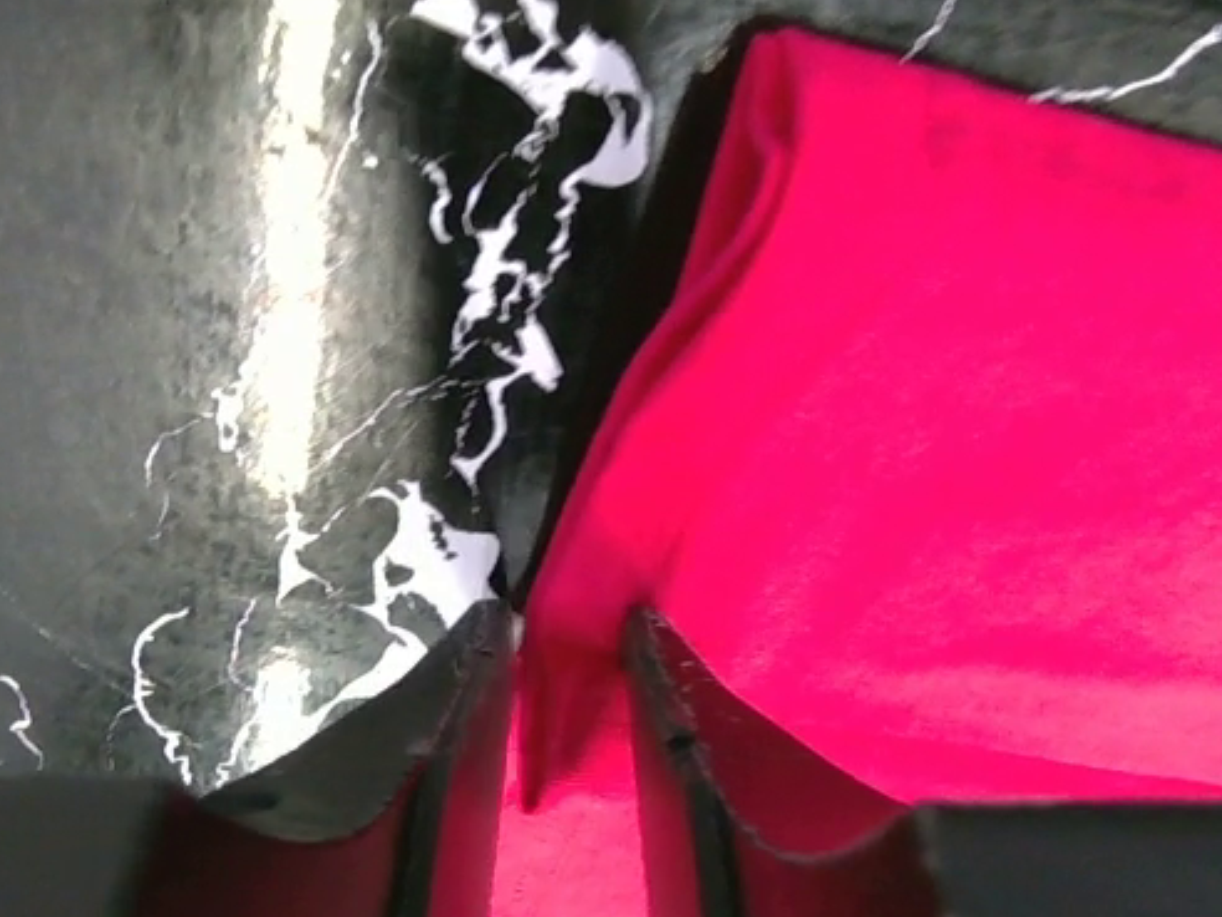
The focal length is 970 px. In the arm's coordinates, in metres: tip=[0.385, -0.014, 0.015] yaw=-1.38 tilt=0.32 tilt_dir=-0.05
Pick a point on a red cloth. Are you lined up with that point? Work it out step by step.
Red cloth: at (982, 456)
Where the gripper would land: (567, 626)
Offset right in the image ≈ 0.058 m
Offset up in the image ≈ 0.028 m
Image right, in the arm's axes = (cos(yaw), sin(yaw)) = (cos(-1.38), sin(-1.38)) = (0.190, -0.982)
Image up, in the arm's axes = (-sin(yaw), cos(yaw)) = (0.982, 0.190)
Move = offset right × image right + offset up × image up = 0.058 × (0.190, -0.982) + 0.028 × (0.982, 0.190) = (0.039, -0.052) m
New position = tip + move = (0.385, -0.014) + (0.039, -0.052) = (0.424, -0.066) m
Distance to move = √(0.039² + (-0.052)²) = 0.065 m
Lined up (within 0.02 m)? 0.065 ≥ 0.02, so no
